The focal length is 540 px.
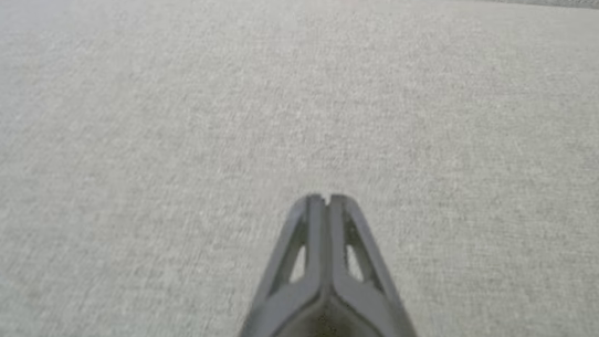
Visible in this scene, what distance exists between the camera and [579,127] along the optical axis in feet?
0.784

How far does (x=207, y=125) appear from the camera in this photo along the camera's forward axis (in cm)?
24.2

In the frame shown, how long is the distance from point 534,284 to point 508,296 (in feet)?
0.035

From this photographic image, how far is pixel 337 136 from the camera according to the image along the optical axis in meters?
0.235

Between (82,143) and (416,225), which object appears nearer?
(416,225)

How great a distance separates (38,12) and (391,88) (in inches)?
9.99

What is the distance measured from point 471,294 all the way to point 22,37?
30.3 centimetres

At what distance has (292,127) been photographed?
24.1 centimetres

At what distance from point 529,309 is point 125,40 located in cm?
26.3

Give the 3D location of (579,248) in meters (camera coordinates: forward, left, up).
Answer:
(0.183, -0.098, -0.028)

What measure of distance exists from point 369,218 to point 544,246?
6.1 centimetres

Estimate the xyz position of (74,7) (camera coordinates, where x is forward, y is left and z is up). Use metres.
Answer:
(0.376, 0.154, 0.111)

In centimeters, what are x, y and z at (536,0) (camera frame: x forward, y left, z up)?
(56.1, -25.1, 17.8)

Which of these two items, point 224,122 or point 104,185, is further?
point 224,122

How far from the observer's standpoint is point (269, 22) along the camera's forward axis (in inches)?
13.50

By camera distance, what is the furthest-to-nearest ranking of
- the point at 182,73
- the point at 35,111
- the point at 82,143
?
1. the point at 182,73
2. the point at 35,111
3. the point at 82,143

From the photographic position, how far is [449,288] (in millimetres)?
172

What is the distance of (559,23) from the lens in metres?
0.350

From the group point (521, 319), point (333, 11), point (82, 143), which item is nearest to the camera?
point (521, 319)

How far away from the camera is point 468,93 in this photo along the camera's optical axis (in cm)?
26.2

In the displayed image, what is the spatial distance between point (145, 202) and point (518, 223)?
137 mm

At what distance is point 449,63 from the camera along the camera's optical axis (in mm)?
289
